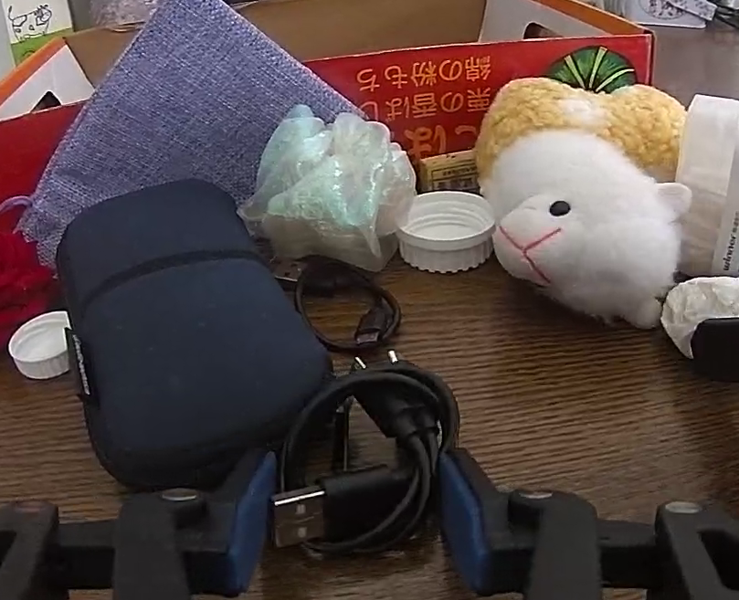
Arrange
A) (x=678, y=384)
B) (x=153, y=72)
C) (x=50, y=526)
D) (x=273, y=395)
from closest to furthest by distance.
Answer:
(x=50, y=526) → (x=273, y=395) → (x=678, y=384) → (x=153, y=72)

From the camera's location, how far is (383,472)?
15.1 cm

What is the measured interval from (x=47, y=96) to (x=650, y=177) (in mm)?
343

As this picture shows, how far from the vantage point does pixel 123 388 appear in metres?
0.176

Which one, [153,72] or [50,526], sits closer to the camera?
[50,526]

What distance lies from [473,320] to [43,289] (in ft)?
0.539

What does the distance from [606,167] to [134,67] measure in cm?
17.8

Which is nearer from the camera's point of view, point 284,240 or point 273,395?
point 273,395

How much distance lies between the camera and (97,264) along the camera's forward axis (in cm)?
22.1

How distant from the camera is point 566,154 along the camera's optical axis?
0.737 feet

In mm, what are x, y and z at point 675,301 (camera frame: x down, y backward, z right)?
(1, -205, 99)

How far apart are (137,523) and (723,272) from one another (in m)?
0.210

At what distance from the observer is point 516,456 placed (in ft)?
0.596

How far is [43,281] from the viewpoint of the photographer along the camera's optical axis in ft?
0.803

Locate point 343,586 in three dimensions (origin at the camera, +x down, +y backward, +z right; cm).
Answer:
(6.7, -15.1, -0.6)

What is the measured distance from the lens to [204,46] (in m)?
0.243

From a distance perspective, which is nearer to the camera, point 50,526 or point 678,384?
point 50,526

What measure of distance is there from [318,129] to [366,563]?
157mm

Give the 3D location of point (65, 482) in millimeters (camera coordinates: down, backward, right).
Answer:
(54, -183, -90)

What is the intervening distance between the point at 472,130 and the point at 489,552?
23.3 centimetres

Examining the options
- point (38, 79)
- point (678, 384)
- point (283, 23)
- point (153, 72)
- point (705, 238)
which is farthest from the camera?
point (283, 23)

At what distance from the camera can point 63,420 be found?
0.205 meters

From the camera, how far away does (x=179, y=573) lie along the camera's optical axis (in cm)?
7.7
